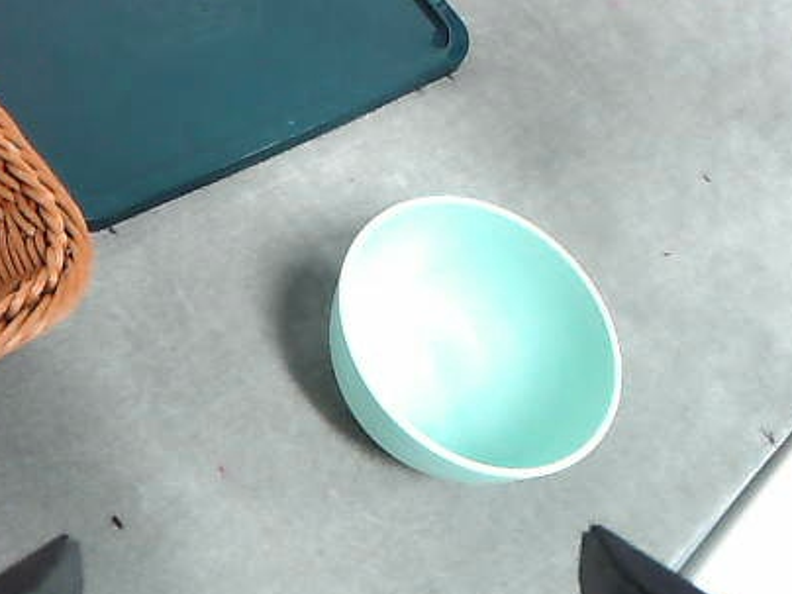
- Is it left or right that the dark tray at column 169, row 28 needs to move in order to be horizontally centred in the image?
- Right
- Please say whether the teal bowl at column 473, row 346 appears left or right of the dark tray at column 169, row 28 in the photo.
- Right
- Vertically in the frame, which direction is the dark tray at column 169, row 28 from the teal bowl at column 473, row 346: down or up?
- Up
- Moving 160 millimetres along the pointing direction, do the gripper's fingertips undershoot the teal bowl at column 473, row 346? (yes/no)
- Yes
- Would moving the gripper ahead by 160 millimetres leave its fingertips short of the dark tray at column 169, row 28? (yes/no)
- Yes
